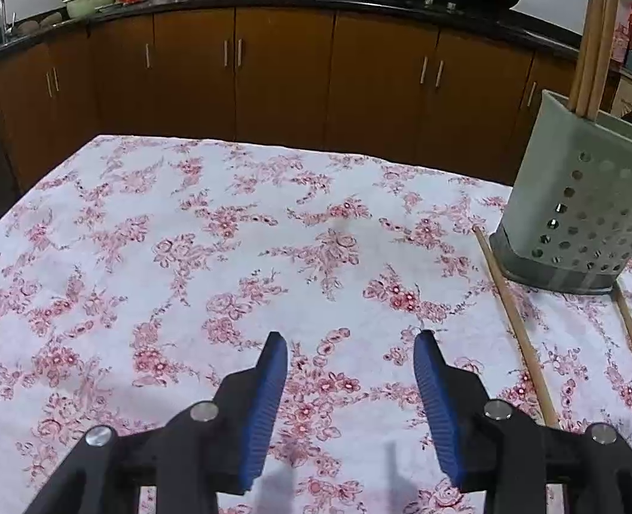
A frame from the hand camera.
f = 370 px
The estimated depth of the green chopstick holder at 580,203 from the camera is 8.2 inches.
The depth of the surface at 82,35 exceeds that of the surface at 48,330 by 38.9 inches.
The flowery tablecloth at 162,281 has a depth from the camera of 9.8 inches.
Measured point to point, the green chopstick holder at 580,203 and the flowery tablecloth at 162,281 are 12.0 inches apart.
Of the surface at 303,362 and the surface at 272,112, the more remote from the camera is the surface at 272,112.
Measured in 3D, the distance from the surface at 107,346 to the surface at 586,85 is 13.2 inches.
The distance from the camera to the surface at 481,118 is 50.0 inches.
